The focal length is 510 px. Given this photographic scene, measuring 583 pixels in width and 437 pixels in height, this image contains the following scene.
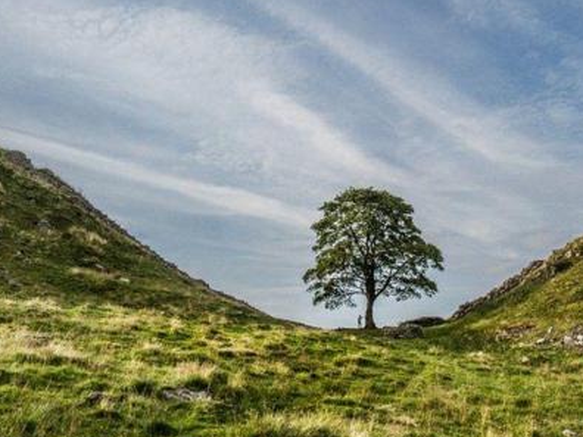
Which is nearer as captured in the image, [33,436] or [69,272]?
[33,436]

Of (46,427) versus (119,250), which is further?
(119,250)

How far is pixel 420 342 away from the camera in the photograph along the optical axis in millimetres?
34339

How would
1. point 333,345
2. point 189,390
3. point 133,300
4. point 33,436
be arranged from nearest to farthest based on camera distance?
1. point 33,436
2. point 189,390
3. point 333,345
4. point 133,300

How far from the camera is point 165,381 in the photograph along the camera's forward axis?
13.8 m

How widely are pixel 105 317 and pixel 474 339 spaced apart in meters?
24.9

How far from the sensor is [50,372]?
13894 mm

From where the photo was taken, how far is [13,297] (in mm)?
26778

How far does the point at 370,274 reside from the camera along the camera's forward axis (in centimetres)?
5455

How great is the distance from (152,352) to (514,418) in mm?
11460

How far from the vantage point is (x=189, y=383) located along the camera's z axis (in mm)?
14106

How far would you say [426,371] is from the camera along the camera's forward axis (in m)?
20.3

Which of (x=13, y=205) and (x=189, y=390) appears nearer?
(x=189, y=390)

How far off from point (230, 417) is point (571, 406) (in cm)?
1070

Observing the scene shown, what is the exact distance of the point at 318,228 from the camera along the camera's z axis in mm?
56661

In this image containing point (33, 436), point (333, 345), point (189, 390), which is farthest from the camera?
point (333, 345)

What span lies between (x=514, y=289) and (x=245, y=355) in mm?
39997

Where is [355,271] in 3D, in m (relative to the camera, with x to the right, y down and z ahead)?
(7.29, 5.73, 54.94)

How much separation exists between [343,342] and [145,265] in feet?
88.9

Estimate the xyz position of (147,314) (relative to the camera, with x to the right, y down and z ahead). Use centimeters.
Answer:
(-692, 482, 2797)

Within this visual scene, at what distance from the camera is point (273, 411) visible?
1300cm

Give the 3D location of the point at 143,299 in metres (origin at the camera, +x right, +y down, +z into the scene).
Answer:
(-8.97, 5.11, 35.15)

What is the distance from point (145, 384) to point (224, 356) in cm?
512
